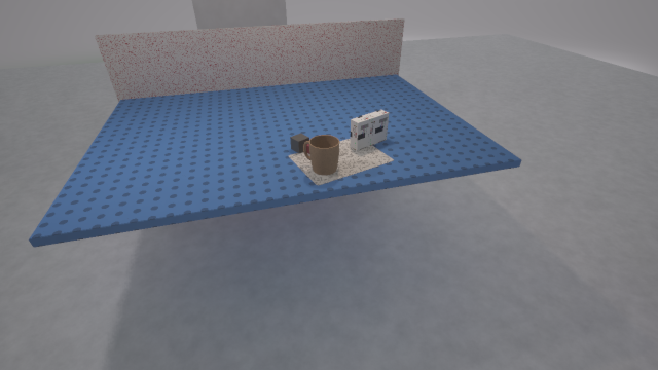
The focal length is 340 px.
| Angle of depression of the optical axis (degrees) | 34° |
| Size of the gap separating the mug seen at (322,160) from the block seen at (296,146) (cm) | 6.6 cm |
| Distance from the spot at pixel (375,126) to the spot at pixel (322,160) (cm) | 28.1 cm |
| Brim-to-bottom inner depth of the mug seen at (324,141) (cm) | 9.7 cm |
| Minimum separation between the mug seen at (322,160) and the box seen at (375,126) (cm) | 11.3 cm |
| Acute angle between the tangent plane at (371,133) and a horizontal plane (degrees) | 90° |
